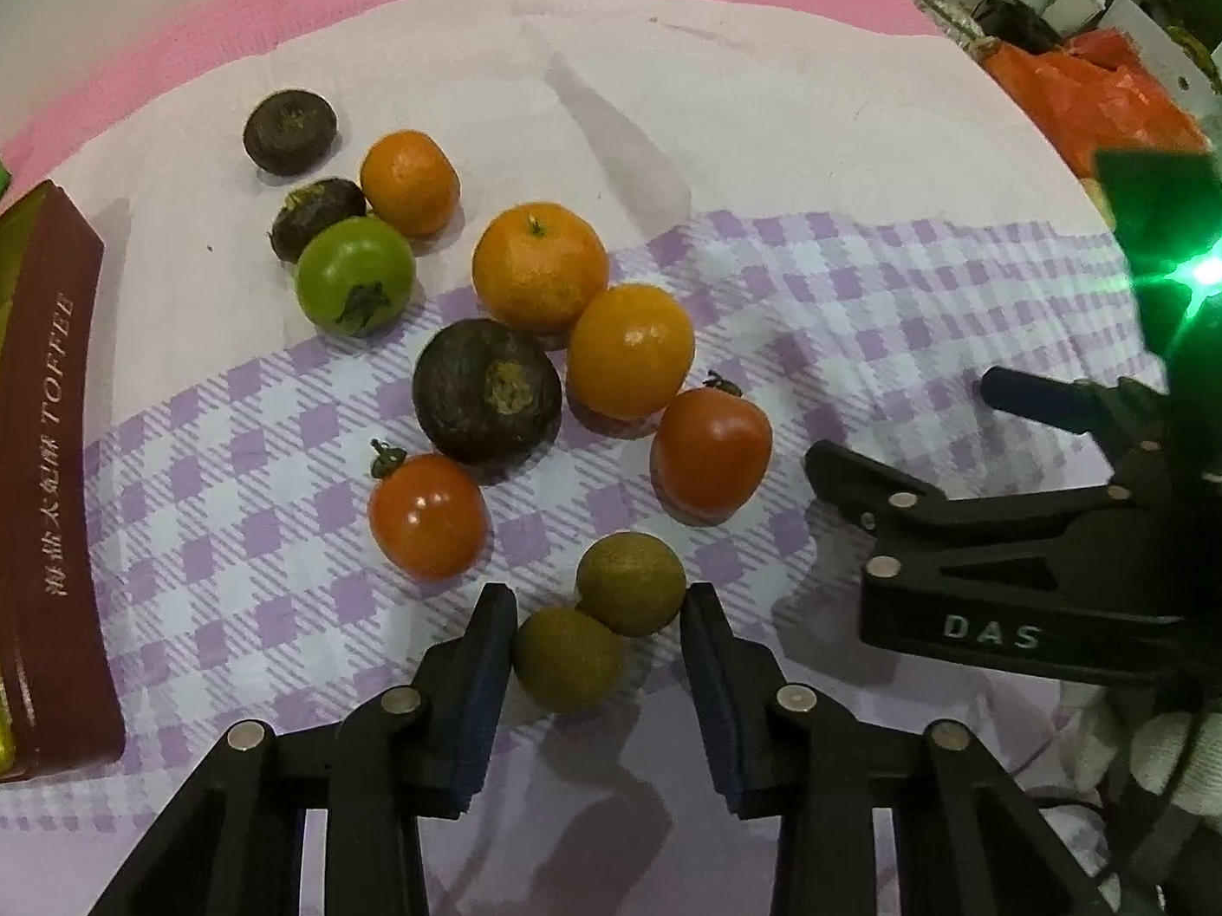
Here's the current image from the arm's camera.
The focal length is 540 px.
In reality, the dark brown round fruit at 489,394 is 4 cm wide.
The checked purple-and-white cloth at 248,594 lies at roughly 12 cm from the camera.
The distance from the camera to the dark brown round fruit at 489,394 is 13 cm.
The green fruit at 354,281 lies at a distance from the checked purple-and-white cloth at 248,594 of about 9 cm.
